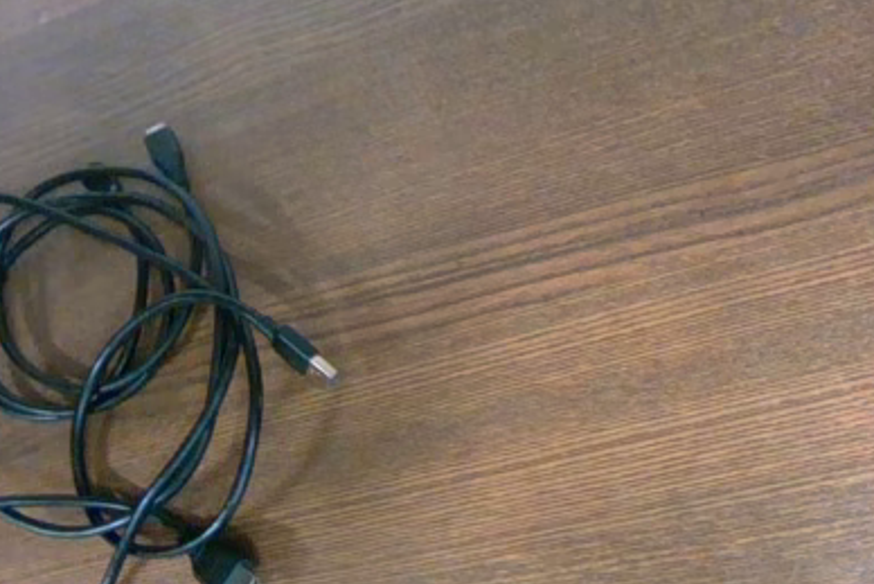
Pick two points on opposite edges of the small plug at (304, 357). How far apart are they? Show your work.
Actual size: about 3.5 cm
Opposite edges: (276, 329), (332, 385)
Size in the image = sqrt((332 - 276)^2 + (385 - 329)^2) = 79 px
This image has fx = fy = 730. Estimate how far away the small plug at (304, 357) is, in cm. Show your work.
Distance from the camera = focal length * actual size / size in the image = 730 * 3.5 / 79 = 32.3 cm
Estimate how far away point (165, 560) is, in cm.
33.3
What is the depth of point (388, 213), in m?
0.348
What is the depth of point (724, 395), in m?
0.284
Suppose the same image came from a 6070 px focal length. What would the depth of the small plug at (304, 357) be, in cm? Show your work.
Distance from the camera = focal length * actual size / size in the image = 6070 * 3.5 / 79 = 268.9 cm
